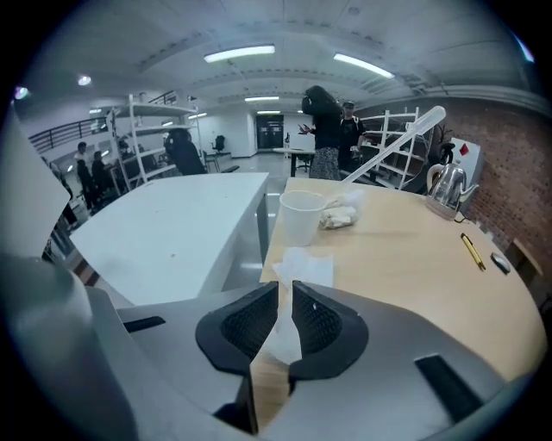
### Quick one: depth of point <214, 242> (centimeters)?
Point <214, 242> sits about 19.4 centimeters away.

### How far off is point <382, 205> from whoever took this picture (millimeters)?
That's 318 millimeters.

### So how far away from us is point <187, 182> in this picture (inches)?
19.6 inches from the camera.

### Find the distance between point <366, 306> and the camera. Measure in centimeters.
Approximately 6.2 centimeters.

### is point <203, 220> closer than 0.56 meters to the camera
Yes.

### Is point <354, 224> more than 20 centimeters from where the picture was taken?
Yes.

